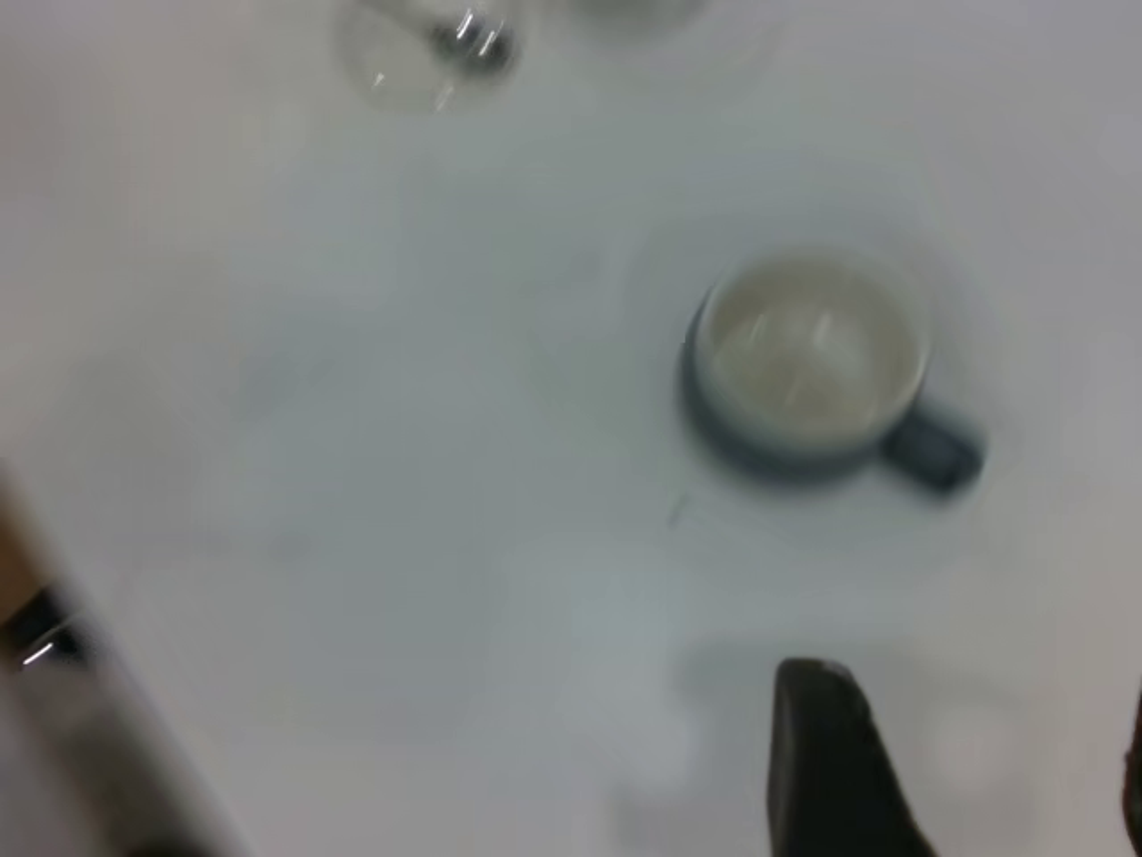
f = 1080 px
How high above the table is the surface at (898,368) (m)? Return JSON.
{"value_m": 0.084}
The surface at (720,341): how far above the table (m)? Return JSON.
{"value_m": 0.083}
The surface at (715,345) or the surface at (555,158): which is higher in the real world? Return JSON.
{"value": "surface at (715,345)"}
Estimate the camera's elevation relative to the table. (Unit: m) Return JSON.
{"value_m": 0.451}
